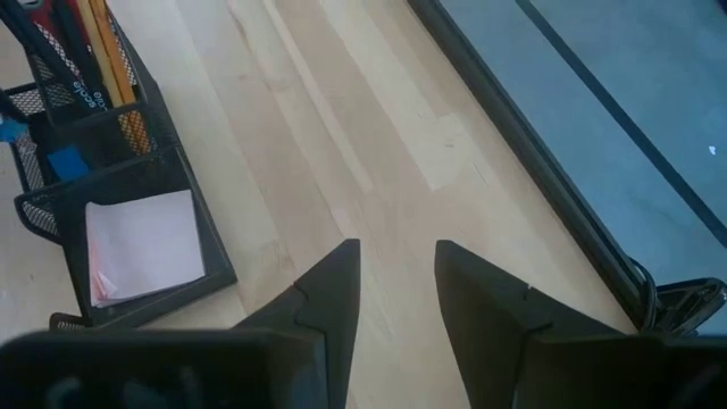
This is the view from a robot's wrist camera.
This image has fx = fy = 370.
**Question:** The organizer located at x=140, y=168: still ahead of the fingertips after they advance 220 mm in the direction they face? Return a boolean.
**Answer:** false

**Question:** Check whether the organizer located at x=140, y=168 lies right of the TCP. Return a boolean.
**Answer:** false

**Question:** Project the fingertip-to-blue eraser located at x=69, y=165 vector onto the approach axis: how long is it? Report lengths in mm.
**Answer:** The blue eraser located at x=69, y=165 is 167 mm ahead.

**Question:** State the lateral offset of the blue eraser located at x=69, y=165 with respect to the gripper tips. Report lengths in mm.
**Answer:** My estimate is 228 mm left.

